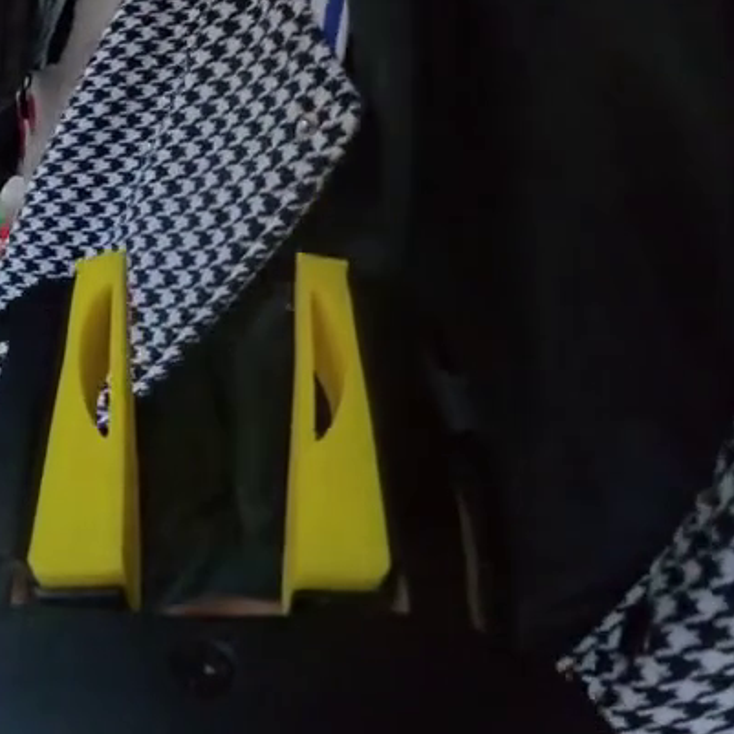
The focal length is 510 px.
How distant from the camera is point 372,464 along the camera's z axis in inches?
3.16

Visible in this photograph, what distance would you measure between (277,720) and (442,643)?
20 mm

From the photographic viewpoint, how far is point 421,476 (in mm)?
82

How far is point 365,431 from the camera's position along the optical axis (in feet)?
0.276

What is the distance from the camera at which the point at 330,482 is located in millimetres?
77

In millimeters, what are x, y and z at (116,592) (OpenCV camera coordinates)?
(-30, 31, 59)

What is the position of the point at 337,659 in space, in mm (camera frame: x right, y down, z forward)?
(-1, 32, 54)

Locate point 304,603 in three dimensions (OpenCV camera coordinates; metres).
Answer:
(-0.006, 0.031, 0.066)

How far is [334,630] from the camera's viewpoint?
56 mm

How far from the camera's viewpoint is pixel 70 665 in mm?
44

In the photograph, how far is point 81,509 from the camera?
2.48 inches

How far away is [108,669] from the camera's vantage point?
1.79 inches

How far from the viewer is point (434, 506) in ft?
0.257
